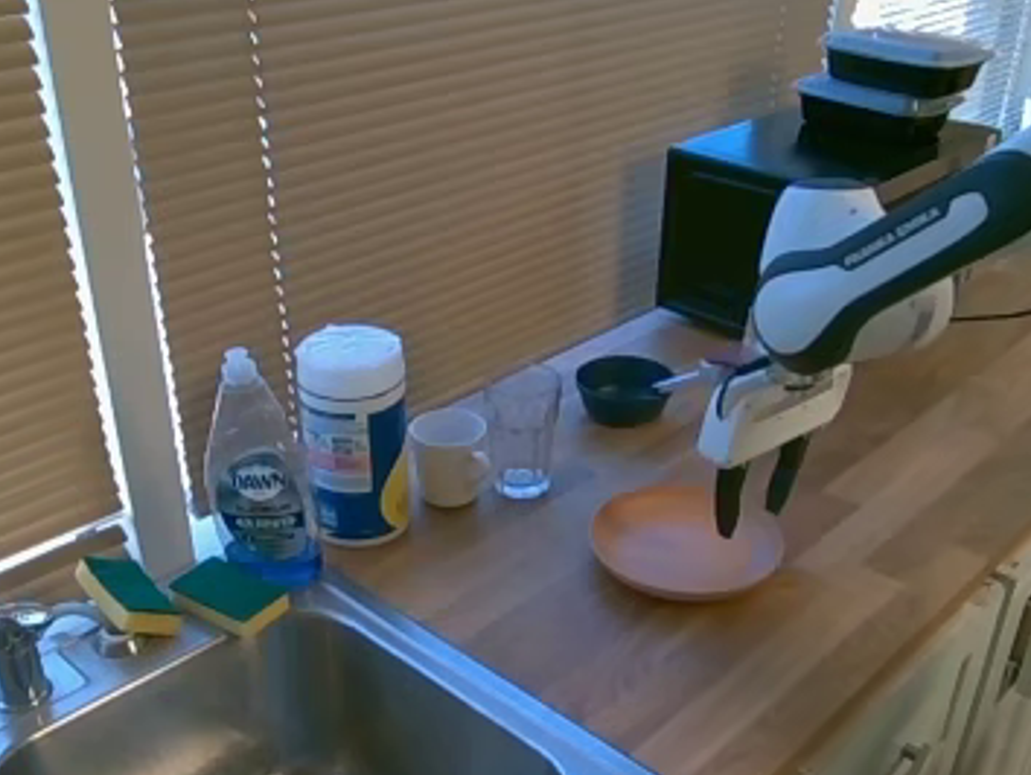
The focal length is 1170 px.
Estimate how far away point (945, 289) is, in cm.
95.8
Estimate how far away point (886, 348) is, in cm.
95.7
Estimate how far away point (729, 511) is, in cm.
113.7
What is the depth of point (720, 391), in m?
1.04
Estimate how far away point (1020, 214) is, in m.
0.78
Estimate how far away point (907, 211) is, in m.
0.84
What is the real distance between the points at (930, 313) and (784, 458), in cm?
26.2
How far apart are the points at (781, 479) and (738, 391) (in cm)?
18.3
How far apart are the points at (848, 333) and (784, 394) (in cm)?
18.9
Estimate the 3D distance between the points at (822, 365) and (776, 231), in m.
0.16
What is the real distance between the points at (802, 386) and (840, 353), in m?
0.16
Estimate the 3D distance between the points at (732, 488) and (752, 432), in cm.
6.6
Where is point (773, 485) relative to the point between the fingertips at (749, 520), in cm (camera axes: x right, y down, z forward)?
2.8, -3.5, 1.5
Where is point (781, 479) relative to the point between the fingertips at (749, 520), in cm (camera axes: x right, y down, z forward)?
3.4, -4.1, 0.5
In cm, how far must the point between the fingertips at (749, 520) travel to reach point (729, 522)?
5.4
